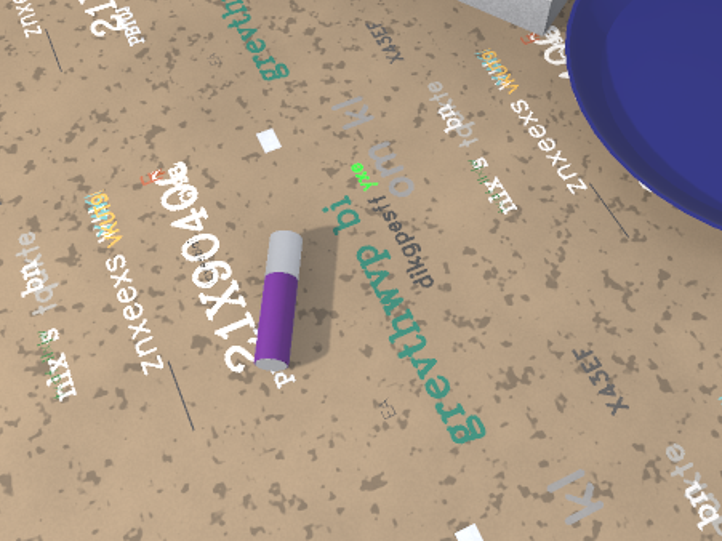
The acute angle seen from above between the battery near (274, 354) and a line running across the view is 87°.
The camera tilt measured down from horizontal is 62°.
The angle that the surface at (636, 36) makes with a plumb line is 90°.
